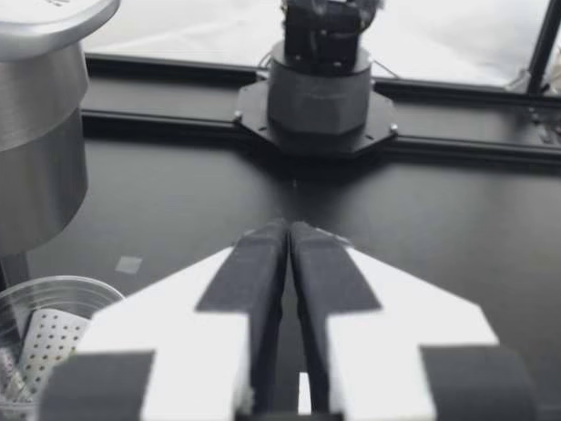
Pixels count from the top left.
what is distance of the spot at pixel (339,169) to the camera Approximately 63.9 cm
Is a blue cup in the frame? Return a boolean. False
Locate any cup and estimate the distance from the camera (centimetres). (35,323), 41.9 cm
